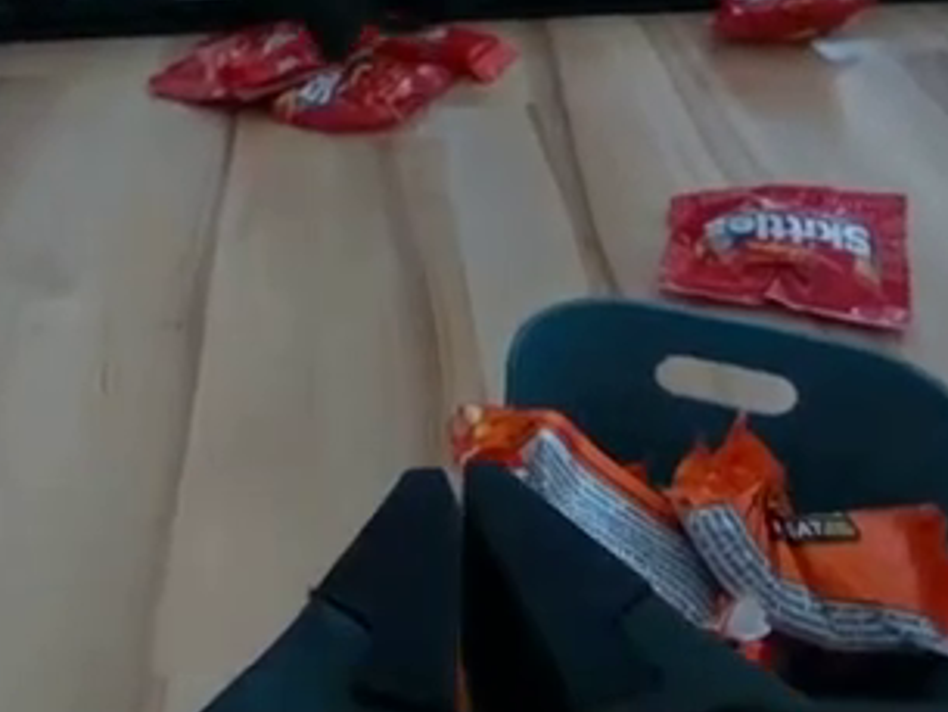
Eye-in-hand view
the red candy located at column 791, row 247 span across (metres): 0.079
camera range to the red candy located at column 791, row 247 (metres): 0.352
